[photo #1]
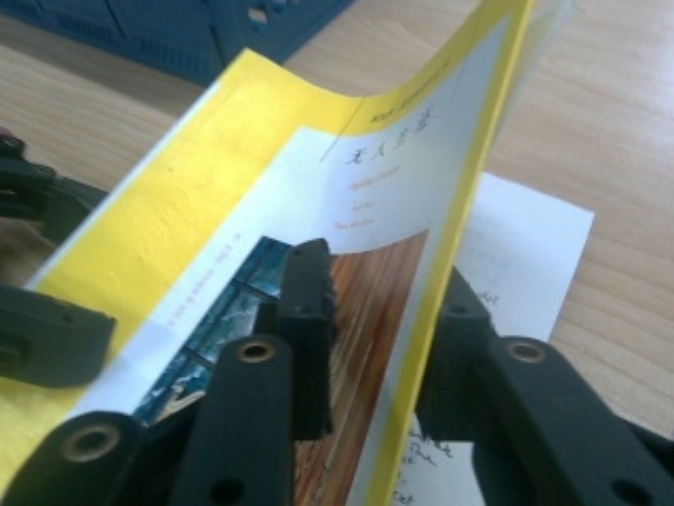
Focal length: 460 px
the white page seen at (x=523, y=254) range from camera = 16.6 cm
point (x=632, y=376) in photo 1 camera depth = 14.1 cm
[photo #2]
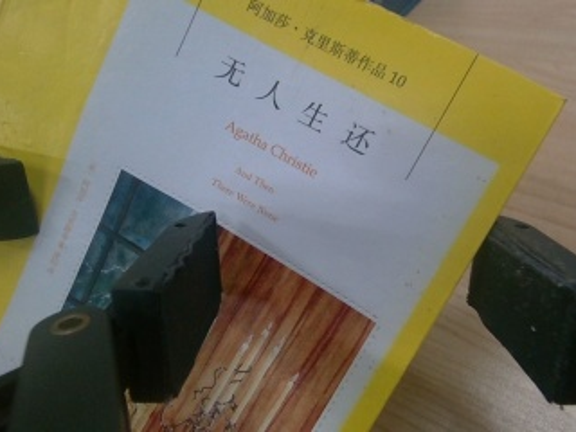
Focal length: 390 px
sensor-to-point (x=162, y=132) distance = 11.0 cm
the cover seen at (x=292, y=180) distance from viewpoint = 10.1 cm
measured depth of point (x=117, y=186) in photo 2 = 11.4 cm
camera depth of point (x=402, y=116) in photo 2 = 9.3 cm
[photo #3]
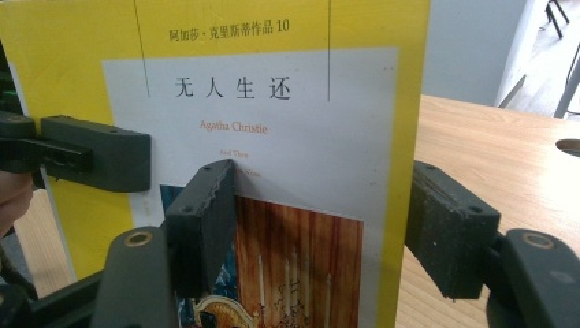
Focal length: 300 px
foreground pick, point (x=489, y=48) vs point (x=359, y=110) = point (x=359, y=110)
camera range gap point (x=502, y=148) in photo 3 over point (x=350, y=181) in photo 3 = 29.7 cm
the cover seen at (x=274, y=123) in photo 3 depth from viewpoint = 8.4 cm
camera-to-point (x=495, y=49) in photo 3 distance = 149.2 cm
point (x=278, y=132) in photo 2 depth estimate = 10.1 cm
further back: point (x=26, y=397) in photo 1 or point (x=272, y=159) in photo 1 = point (x=272, y=159) in photo 1
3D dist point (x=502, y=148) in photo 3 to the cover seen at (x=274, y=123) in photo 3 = 40.4 cm
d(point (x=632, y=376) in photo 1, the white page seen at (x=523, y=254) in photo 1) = 5.0 cm
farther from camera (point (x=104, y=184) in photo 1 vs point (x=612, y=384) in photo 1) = point (x=104, y=184) in photo 1
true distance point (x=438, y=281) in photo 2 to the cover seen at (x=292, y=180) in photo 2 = 4.4 cm
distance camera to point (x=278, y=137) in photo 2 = 10.1 cm
